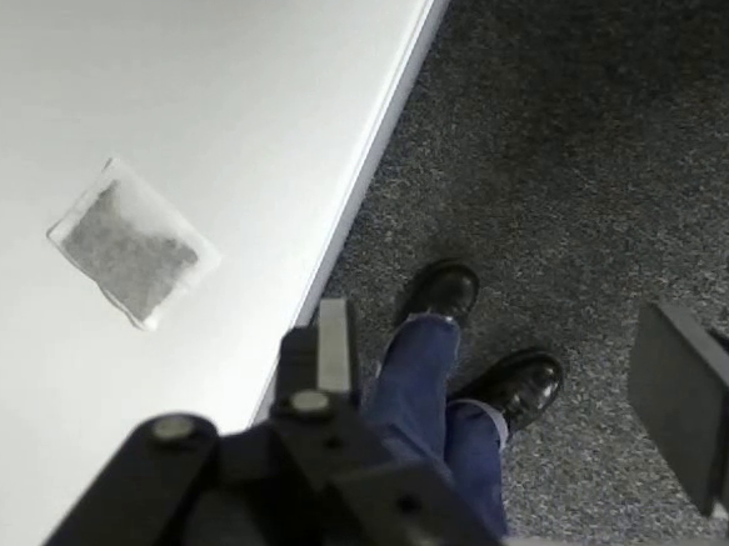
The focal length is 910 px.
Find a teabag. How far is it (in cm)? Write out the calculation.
Pixel: (131, 251)
Edge pixels: (82, 196), (184, 295)
Size in the image = √((184 - 82)² + (295 - 196)²) = 142 px
Physical size ≈ 7.6 cm
Distance from the camera = focal length × physical size / size in the image = 910 × 7.6 / 142 = 48.7 cm
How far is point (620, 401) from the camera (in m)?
1.50
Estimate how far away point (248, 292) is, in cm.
49.1
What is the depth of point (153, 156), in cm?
47.7
